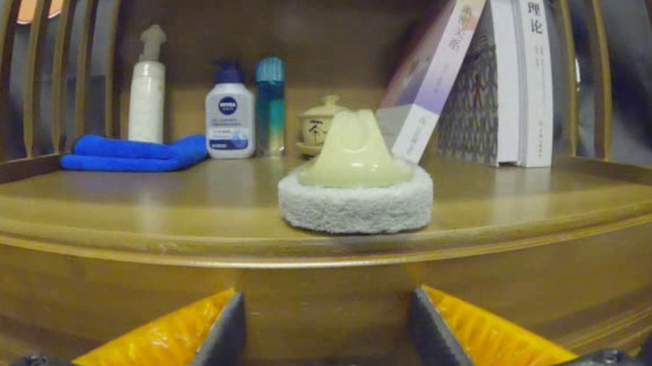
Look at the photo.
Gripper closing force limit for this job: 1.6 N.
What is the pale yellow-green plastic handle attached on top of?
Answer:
A whitish-grey scrubbing pad
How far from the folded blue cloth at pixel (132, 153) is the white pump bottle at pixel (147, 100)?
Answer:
117mm
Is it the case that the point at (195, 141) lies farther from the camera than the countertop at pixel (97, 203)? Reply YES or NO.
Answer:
YES
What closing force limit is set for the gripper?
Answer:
The gripper closing force limit is 1.6 N.
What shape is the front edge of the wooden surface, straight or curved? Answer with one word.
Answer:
Curved
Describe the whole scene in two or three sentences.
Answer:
A wooden surface with slatted sides holds a folded blue cloth, several bottles, a small lidded cup and some books. Near the front is a scrubbing pad with a pale yellow-green handle. Two orange gripper fingers reach in from the bottom of the view.
